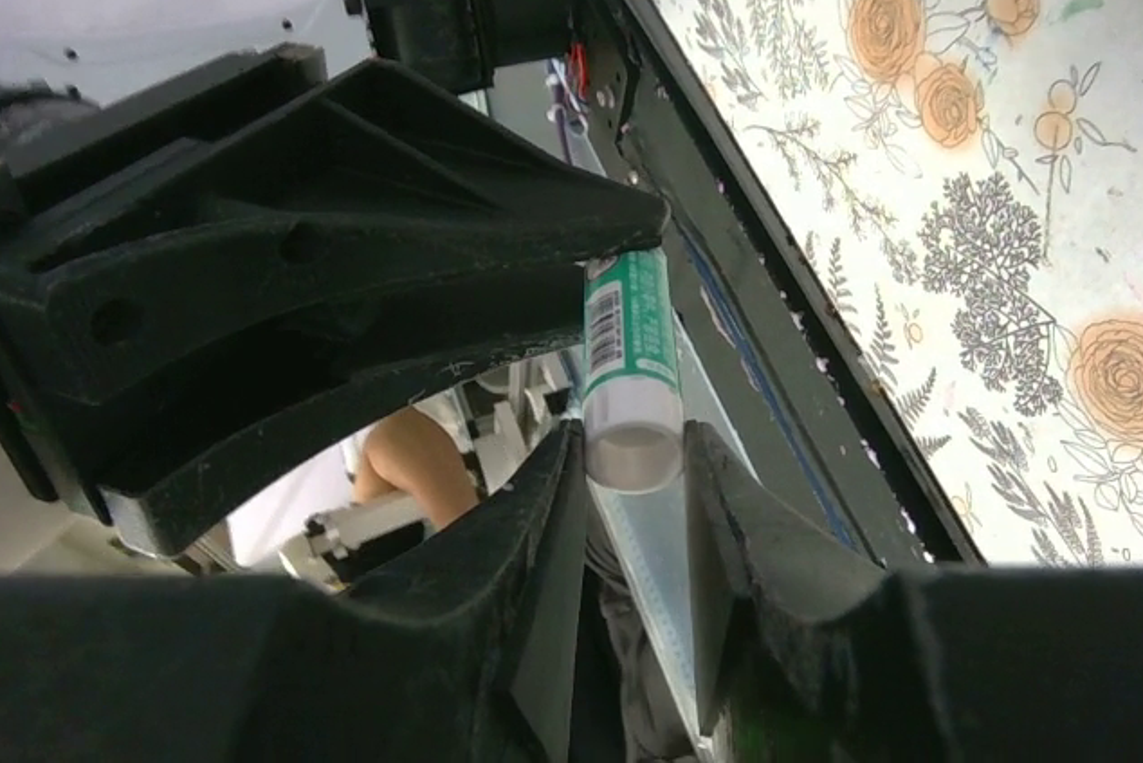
> Estimate how far from the lens the glue stick is. Tell me briefly.
14.1 cm.
> I'm curious how wide the glue stick is. Tell me briefly.
1.7 cm
